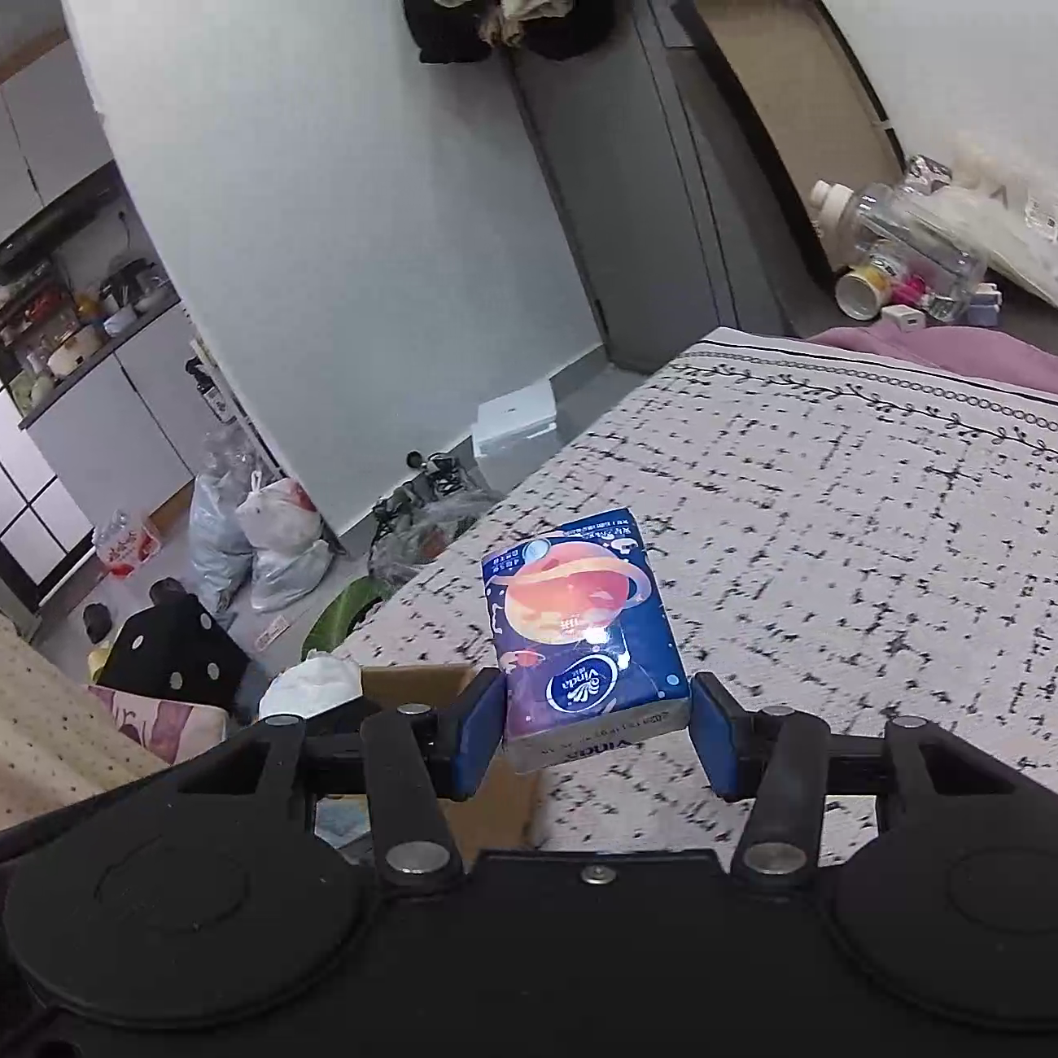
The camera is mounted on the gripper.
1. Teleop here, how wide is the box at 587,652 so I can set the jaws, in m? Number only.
0.041
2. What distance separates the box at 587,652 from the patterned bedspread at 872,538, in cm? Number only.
29.6
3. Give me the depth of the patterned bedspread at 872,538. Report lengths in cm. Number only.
37.0
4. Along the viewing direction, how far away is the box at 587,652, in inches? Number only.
5.5
